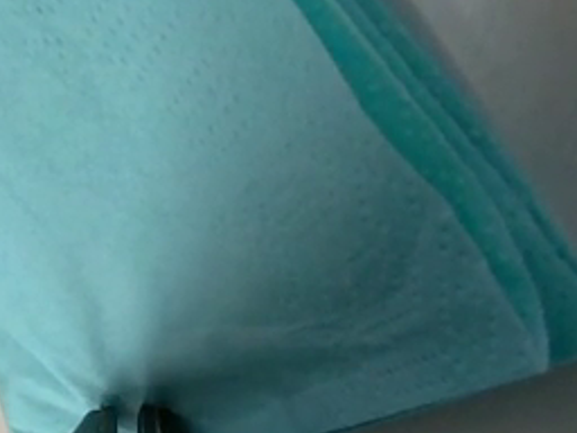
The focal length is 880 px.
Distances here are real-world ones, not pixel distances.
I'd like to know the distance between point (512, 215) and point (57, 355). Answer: 3.7 in
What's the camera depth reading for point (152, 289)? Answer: 5.0 in
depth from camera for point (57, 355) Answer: 5.9 in
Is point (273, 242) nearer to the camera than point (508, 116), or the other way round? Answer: Point (508, 116)
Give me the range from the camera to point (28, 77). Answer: 4.8 in
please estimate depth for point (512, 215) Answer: 3.4 in
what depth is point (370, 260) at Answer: 3.9 in
